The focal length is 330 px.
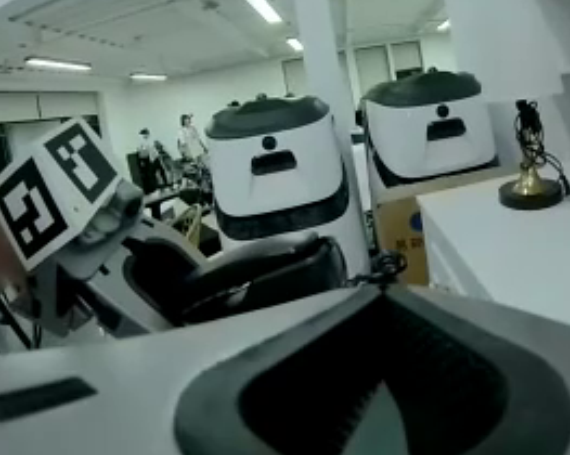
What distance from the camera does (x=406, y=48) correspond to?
372.8 centimetres

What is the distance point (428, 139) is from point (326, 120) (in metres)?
0.41

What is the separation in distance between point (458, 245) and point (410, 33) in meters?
4.23

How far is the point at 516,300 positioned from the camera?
0.33 m

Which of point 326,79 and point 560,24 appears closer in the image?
point 560,24

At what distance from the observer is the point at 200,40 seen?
14.890 ft

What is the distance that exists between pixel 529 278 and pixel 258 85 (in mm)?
4960

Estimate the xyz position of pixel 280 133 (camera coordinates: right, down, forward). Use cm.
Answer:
(-2.4, -32.9, 116.1)

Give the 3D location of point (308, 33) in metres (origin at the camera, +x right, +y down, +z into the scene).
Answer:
(0.098, -1.236, 1.895)

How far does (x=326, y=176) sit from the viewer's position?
1.22 m

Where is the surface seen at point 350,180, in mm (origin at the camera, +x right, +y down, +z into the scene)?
(264, -186, 1348)

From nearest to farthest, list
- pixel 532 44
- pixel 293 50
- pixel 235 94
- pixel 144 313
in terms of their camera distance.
pixel 144 313, pixel 532 44, pixel 293 50, pixel 235 94

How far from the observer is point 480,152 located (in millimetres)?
1103

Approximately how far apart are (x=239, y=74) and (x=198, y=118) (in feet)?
3.17

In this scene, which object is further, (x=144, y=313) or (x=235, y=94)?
(x=235, y=94)

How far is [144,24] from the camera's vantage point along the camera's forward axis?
4029 mm

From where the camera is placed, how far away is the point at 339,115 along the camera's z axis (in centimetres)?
202.1

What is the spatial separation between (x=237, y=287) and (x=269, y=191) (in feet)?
3.21

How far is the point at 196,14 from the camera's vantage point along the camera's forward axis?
3832mm

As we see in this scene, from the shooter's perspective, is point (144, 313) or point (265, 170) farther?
point (265, 170)

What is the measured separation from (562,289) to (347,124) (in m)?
1.86

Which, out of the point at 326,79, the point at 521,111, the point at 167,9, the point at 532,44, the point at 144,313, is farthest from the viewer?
the point at 167,9

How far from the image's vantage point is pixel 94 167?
0.804 ft
